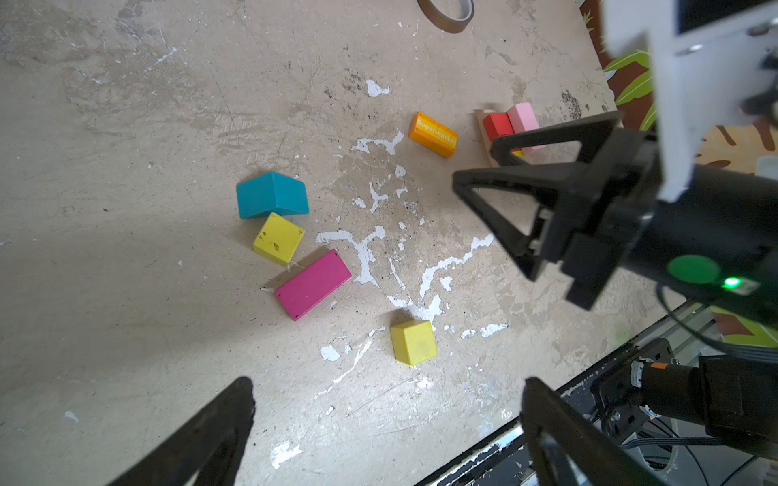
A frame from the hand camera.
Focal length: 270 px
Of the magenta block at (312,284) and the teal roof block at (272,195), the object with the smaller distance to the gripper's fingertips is the magenta block.
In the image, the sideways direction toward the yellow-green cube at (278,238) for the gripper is left.
